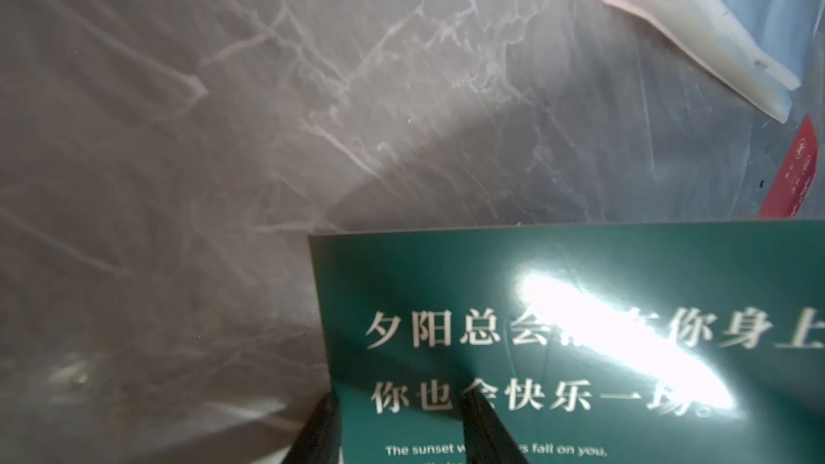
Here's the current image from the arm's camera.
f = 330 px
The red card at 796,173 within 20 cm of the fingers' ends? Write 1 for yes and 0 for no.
0
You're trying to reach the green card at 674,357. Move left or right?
right
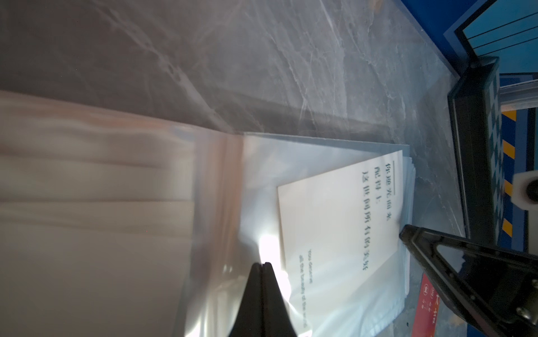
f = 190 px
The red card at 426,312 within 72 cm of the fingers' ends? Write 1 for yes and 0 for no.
1
